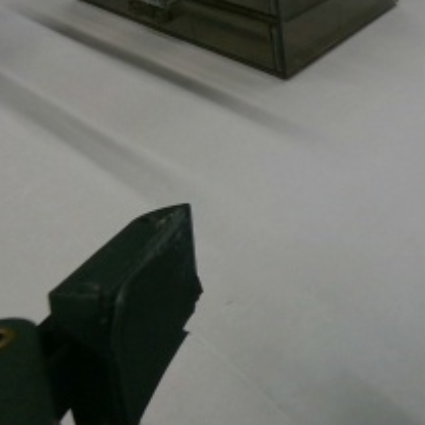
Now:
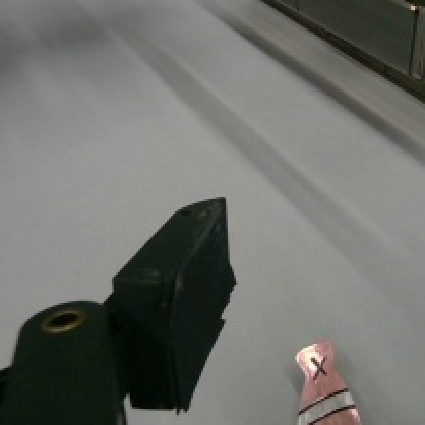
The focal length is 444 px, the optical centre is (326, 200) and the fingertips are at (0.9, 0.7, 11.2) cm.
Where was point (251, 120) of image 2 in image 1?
[59, 101]
